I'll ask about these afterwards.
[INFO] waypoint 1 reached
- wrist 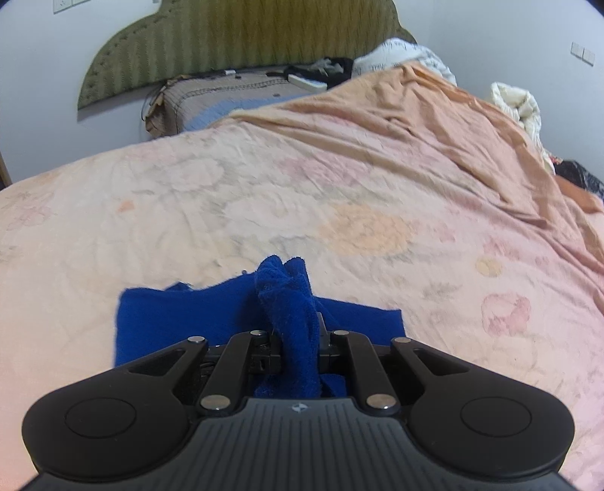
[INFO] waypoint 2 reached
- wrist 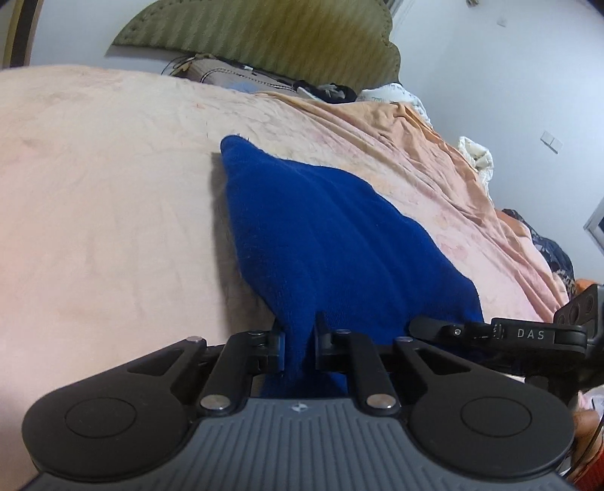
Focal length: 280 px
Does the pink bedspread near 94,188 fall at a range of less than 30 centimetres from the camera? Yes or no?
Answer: yes
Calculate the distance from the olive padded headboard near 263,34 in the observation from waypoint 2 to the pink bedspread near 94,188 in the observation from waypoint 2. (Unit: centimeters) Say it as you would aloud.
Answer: one hundred forty-three centimetres
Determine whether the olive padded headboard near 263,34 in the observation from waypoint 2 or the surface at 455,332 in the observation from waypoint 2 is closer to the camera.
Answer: the surface at 455,332 in the observation from waypoint 2
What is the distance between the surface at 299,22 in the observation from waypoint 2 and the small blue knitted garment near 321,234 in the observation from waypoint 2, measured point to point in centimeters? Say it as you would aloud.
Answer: one hundred fifty-four centimetres
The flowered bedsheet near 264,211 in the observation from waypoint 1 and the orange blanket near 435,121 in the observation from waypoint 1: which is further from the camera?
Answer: the orange blanket
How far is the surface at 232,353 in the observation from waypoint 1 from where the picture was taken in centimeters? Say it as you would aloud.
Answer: nine centimetres
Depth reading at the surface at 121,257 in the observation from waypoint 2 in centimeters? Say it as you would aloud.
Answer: sixteen centimetres
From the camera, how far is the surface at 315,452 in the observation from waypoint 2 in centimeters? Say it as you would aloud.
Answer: five centimetres
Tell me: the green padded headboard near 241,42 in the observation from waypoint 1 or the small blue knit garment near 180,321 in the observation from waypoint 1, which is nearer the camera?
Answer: the small blue knit garment
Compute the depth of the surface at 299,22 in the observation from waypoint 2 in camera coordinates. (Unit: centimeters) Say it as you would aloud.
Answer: one hundred fifteen centimetres
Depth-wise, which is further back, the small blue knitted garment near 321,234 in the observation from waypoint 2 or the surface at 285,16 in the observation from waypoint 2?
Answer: the surface at 285,16 in the observation from waypoint 2
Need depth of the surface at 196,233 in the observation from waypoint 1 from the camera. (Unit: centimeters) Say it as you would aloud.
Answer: thirty centimetres
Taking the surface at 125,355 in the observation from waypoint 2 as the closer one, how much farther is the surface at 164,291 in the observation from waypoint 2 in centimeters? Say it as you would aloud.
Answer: four centimetres
